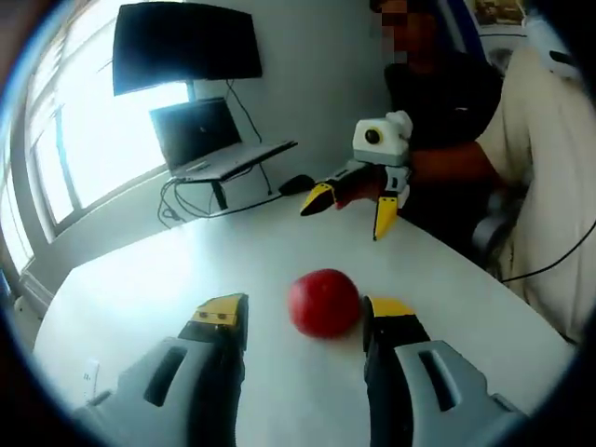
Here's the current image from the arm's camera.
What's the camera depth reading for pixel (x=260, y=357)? 151 mm
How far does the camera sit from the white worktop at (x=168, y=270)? 306 mm
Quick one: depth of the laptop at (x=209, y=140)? 616 mm
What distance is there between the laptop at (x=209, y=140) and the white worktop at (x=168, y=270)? 490 mm
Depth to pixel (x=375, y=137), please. 238 mm
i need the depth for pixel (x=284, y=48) 684 mm
